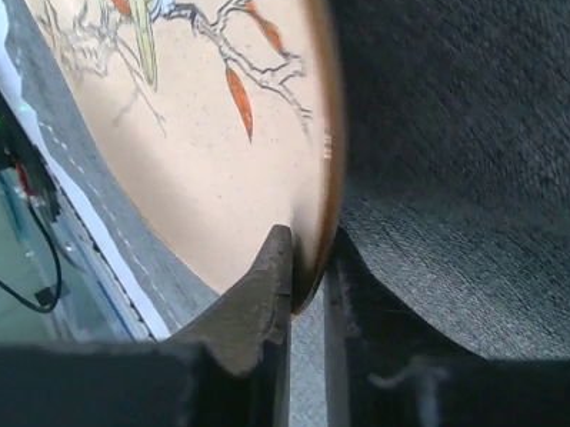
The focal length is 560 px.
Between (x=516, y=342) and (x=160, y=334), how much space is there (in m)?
0.34

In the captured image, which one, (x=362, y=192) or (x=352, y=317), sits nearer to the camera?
(x=352, y=317)

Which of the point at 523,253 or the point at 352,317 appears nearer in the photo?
the point at 352,317

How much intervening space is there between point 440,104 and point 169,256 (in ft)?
0.76

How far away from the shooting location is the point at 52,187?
531 mm

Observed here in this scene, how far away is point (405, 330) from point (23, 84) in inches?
17.04

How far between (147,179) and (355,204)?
0.11m

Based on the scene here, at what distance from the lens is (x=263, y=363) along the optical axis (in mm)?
67

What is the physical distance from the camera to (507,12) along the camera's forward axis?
9.2 centimetres

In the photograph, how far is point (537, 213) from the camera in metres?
0.11

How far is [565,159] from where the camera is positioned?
0.313 ft

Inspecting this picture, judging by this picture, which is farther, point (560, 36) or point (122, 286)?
point (122, 286)

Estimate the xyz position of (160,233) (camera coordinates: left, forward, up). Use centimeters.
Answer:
(5.1, 23.5, -0.8)

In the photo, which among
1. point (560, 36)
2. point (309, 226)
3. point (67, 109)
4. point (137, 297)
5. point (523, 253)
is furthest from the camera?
point (137, 297)

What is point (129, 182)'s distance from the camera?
0.24m

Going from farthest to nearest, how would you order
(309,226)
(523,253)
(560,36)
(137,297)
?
(137,297) > (309,226) > (523,253) > (560,36)

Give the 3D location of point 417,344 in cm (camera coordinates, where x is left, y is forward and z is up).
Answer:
(-1.8, 7.5, -1.8)

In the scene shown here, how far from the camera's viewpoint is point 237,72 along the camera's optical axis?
14.8 cm

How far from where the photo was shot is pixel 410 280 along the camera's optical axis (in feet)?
0.49

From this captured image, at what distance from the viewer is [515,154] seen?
104mm

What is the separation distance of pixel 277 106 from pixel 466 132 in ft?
0.16

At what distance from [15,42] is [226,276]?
307 mm

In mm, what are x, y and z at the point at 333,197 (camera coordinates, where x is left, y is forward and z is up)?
(-10, 119, 3)
